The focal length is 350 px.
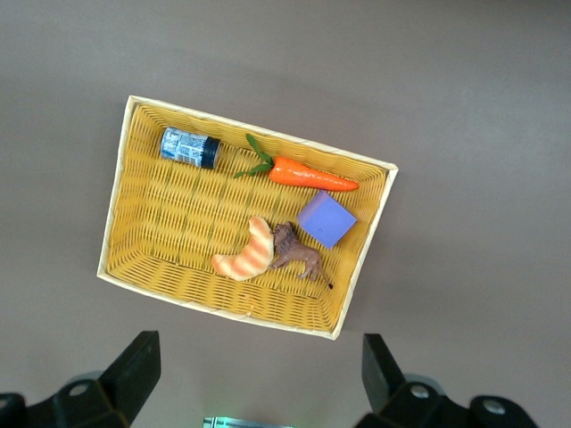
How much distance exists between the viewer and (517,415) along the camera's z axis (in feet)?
0.303

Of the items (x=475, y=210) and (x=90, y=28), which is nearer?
(x=90, y=28)

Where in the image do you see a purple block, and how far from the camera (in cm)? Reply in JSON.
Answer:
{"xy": [327, 218], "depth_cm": 50.6}

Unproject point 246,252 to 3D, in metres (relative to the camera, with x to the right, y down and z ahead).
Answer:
(-0.066, 0.060, 0.553)

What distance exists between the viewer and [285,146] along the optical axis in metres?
0.495

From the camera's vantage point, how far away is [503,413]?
92mm

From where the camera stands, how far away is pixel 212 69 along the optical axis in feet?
1.707

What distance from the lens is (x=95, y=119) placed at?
1.744ft

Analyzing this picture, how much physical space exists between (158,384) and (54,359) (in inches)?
7.42

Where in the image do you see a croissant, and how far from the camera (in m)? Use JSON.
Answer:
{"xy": [244, 254], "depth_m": 0.554}

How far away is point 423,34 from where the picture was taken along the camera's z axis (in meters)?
0.516

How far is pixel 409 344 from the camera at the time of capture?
0.619m

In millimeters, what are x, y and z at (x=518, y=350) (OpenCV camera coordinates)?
(423, 248, 626)

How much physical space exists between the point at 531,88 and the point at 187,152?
0.536 m

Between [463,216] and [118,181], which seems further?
[463,216]

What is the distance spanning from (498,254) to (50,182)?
0.753 metres

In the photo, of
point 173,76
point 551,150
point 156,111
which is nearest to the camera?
point 156,111

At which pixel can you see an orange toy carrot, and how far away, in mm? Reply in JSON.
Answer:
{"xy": [312, 173], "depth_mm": 526}

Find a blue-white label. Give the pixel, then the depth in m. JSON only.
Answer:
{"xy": [190, 147], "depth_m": 0.490}

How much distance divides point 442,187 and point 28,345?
76.5cm

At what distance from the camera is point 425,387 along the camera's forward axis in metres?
0.104
